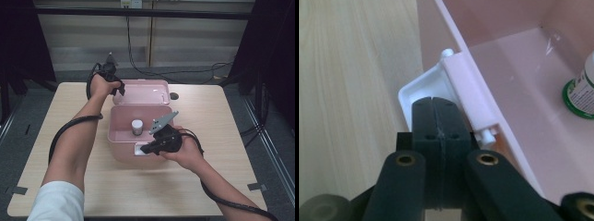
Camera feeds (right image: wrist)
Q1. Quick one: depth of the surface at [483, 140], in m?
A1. 0.078 m

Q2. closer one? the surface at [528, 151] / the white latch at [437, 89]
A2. The white latch at [437, 89]

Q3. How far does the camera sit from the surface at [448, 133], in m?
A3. 0.079 m

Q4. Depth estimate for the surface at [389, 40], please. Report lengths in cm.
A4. 26.1 cm

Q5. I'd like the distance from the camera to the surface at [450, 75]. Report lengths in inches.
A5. 3.9 in

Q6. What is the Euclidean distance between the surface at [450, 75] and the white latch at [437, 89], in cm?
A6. 0.7 cm

